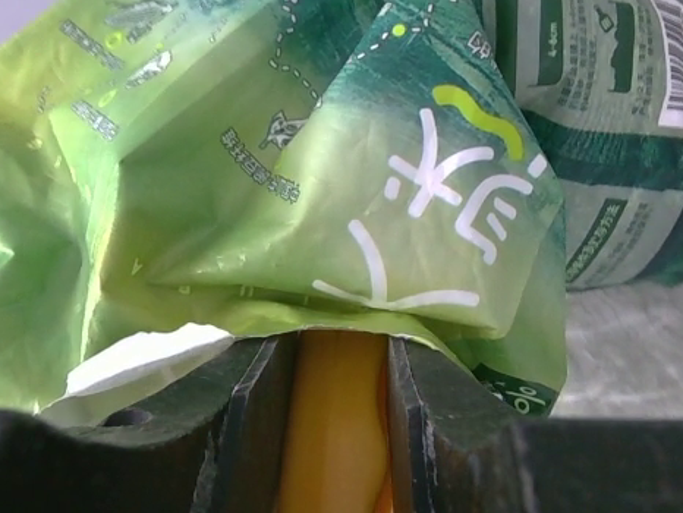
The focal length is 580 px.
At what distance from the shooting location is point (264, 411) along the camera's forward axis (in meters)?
0.095

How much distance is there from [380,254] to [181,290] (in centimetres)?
4.4

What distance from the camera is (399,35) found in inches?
4.93

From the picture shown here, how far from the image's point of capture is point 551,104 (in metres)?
0.142

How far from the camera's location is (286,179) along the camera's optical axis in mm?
126

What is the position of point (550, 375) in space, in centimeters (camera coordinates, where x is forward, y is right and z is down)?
(13.1, 4.8, 2.7)

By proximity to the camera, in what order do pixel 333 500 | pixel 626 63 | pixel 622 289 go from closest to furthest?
pixel 333 500
pixel 626 63
pixel 622 289

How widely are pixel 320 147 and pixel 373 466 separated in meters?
0.065

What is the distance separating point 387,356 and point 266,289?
2.9 centimetres

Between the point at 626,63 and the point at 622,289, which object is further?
the point at 622,289

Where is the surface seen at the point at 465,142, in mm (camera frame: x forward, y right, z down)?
(120, 26, -24)

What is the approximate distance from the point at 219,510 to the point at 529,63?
0.119m

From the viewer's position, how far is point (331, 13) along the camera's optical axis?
0.141 metres

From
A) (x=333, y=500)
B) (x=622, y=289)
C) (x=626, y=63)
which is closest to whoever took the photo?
(x=333, y=500)

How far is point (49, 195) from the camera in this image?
15.2cm

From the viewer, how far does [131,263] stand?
0.124m

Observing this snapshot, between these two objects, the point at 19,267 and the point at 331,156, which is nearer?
the point at 331,156

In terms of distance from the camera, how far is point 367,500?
10.6 cm

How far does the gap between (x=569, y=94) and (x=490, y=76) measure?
2.9cm

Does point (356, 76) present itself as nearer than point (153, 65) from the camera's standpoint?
Yes

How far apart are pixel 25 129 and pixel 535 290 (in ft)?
0.466

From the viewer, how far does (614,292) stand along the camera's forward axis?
228mm

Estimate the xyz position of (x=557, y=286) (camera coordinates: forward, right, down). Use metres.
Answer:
(0.132, 0.050, 0.007)
